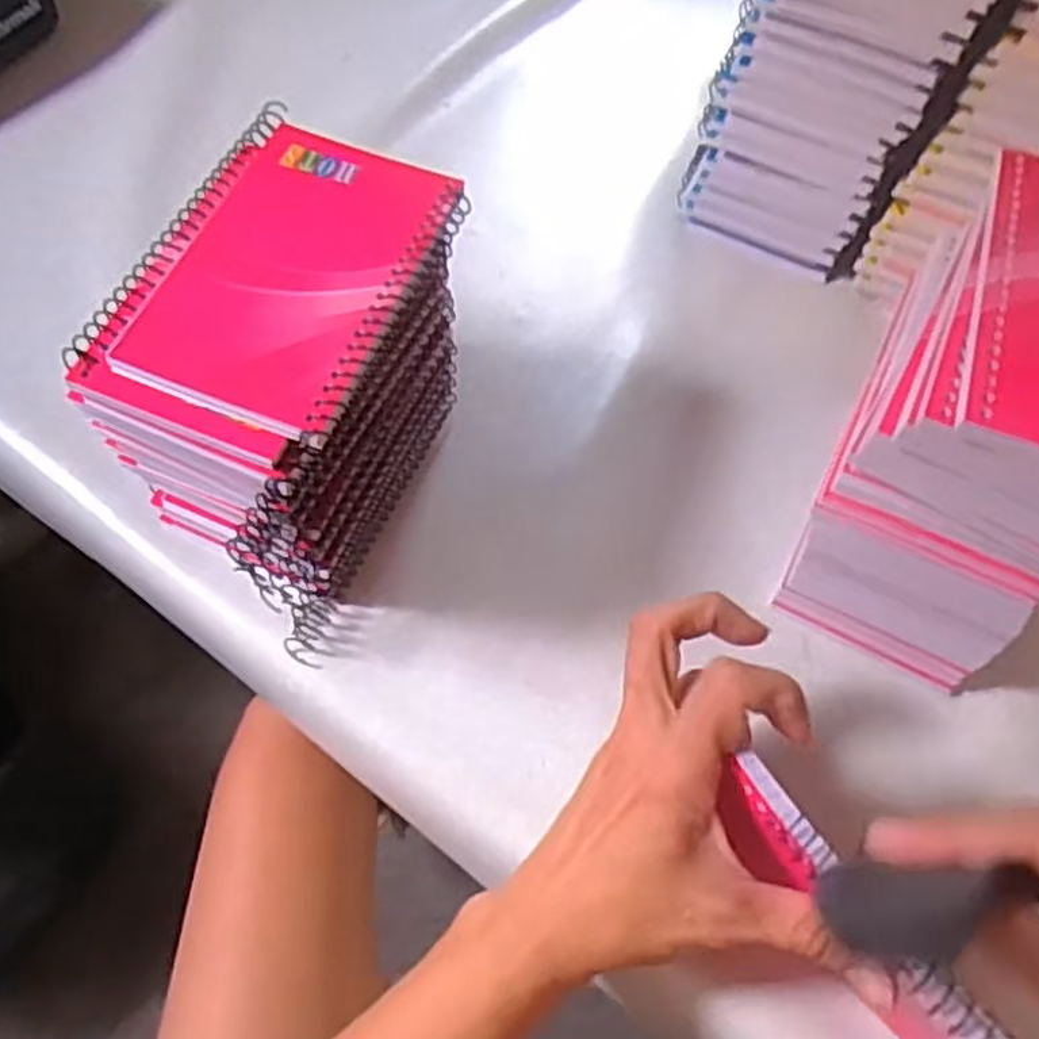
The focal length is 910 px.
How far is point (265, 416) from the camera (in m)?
0.327
